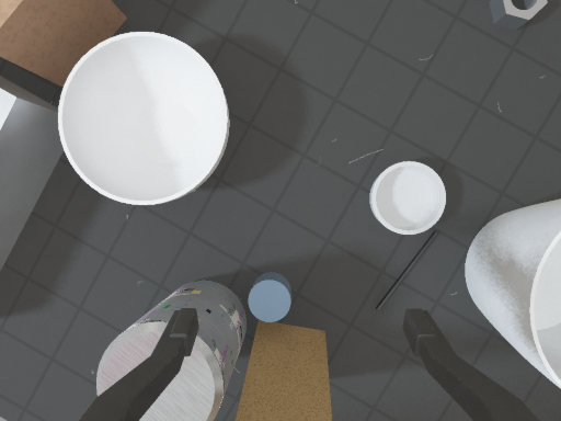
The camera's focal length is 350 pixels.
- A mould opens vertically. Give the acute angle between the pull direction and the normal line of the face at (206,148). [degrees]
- 37°
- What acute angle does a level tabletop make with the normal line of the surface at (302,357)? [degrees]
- 15°
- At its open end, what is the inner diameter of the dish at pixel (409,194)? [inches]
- 2.0 in
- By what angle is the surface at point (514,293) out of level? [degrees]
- 86°
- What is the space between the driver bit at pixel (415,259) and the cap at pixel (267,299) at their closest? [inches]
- 2.9 in
